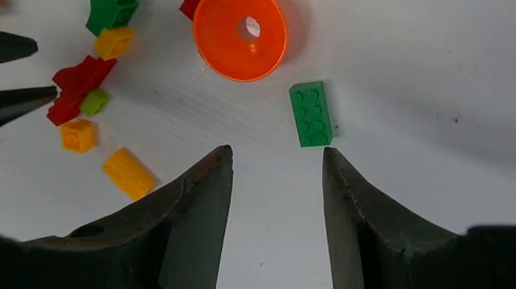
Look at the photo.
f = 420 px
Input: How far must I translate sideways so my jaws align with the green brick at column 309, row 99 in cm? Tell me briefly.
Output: 1.4 centimetres to the right, roughly.
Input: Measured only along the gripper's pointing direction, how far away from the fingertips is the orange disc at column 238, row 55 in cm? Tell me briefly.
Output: 6.8 centimetres along the approach axis.
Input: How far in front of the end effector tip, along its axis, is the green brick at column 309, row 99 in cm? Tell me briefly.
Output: The green brick at column 309, row 99: 5.4 centimetres.
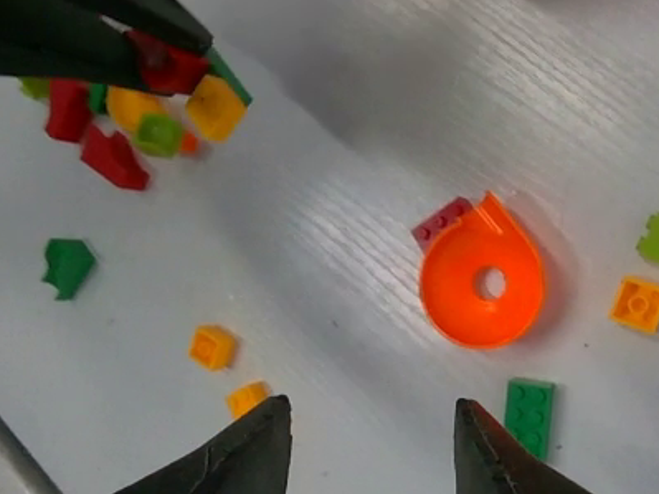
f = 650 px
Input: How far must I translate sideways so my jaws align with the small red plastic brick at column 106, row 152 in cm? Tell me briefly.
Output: 13.5 centimetres to the left, roughly.
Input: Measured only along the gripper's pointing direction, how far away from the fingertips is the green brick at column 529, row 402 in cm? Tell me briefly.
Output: 5.3 centimetres along the approach axis.
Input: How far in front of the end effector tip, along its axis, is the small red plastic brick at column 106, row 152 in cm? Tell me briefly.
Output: The small red plastic brick at column 106, row 152: 18.5 centimetres.
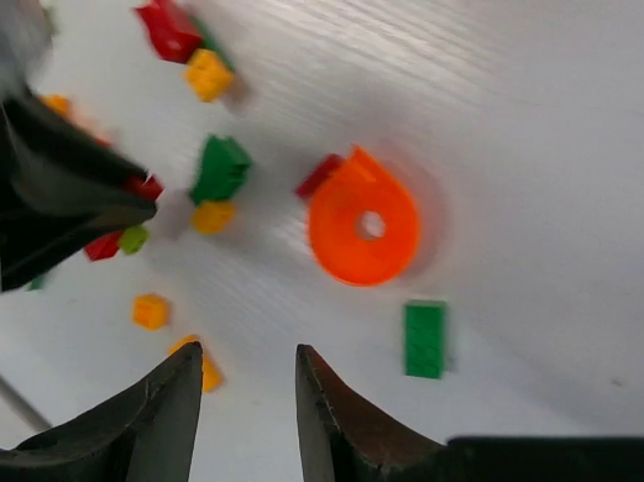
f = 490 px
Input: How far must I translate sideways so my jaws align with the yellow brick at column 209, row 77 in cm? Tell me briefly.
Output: 2.0 centimetres to the left, roughly.
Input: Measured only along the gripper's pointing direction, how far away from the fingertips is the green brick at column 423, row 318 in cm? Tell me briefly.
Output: 4.1 centimetres along the approach axis.
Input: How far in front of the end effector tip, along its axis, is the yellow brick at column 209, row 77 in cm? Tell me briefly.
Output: The yellow brick at column 209, row 77: 12.7 centimetres.
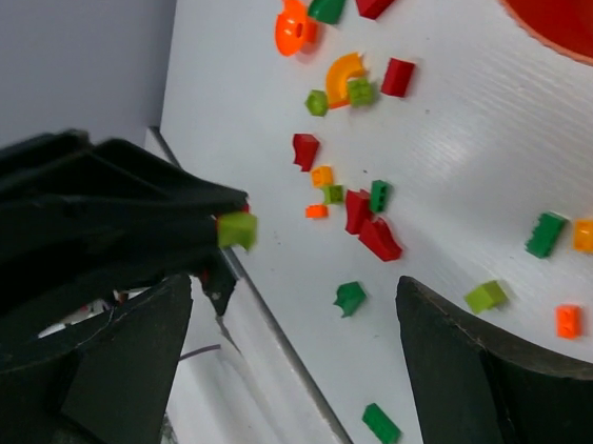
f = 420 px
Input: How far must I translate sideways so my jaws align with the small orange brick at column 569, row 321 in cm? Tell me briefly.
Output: 14.1 centimetres to the right, roughly.
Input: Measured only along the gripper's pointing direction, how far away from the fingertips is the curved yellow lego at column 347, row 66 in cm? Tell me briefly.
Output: 22.0 centimetres along the approach axis.
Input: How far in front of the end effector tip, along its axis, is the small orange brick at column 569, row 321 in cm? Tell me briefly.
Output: The small orange brick at column 569, row 321: 2.0 centimetres.
